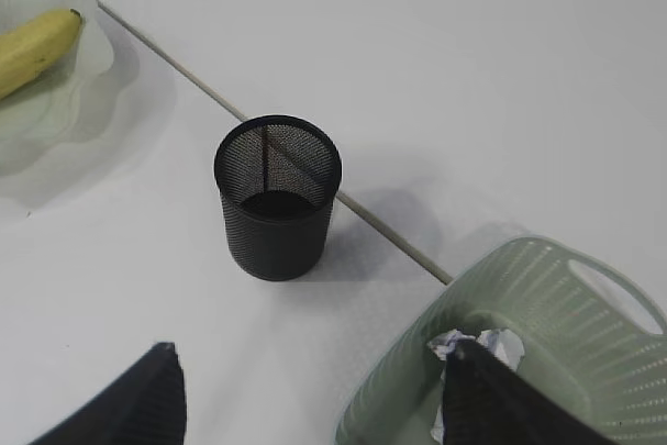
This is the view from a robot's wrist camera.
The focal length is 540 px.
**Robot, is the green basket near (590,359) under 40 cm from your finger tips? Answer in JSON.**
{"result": true}

